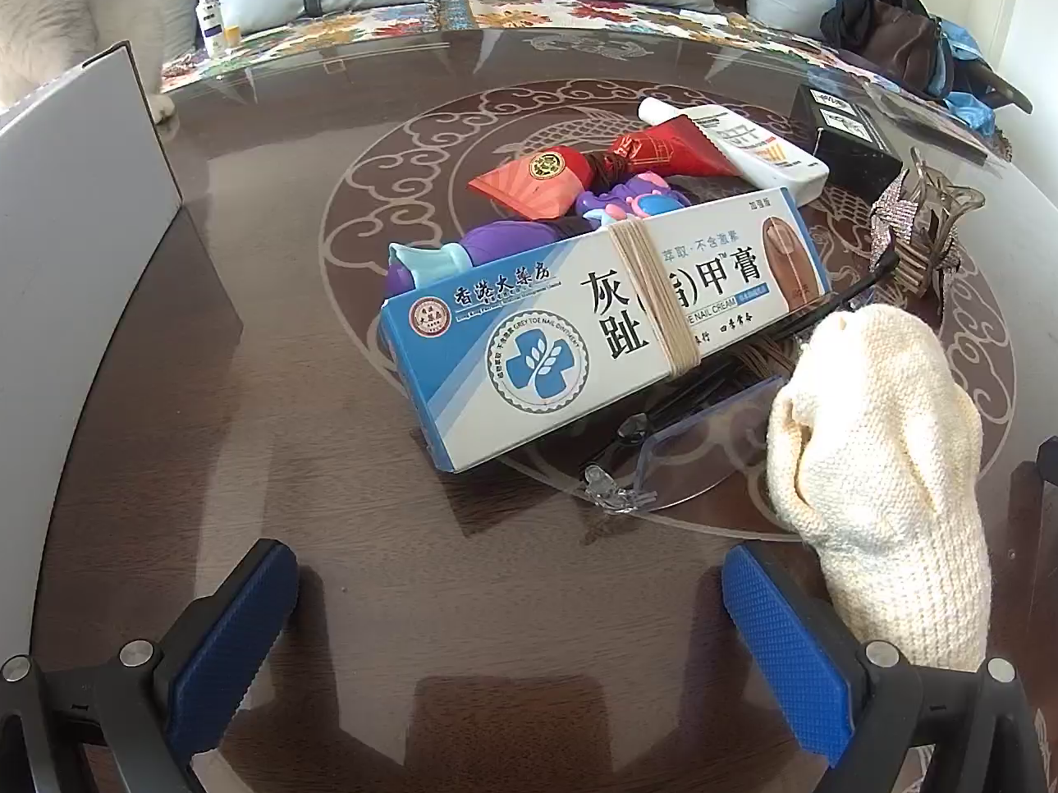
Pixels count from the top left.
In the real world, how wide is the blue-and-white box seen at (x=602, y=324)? 1.6 in.
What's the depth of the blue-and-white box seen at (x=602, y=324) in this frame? 4.7 in.
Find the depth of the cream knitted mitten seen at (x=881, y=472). 3.2 in.
